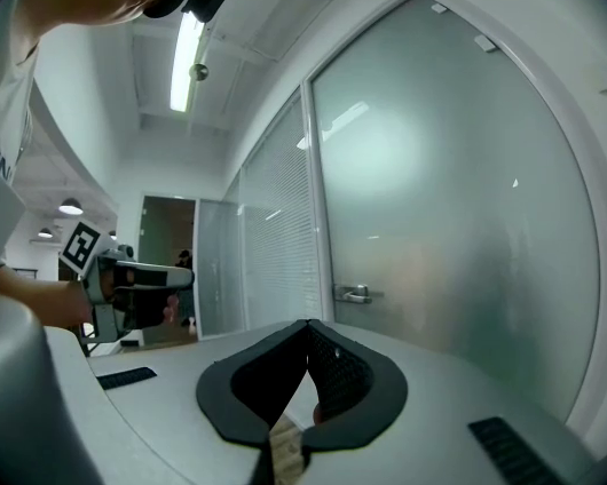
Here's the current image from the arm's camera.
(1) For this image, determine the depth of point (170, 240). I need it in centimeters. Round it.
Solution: 214 centimeters.
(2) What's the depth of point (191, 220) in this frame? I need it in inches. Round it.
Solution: 91 inches.
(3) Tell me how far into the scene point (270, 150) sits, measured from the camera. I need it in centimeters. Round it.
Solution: 123 centimeters.
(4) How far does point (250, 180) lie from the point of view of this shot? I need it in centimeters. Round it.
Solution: 154 centimeters.
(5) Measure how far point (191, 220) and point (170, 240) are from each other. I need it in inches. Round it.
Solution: 17 inches.
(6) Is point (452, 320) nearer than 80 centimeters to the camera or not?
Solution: Yes.
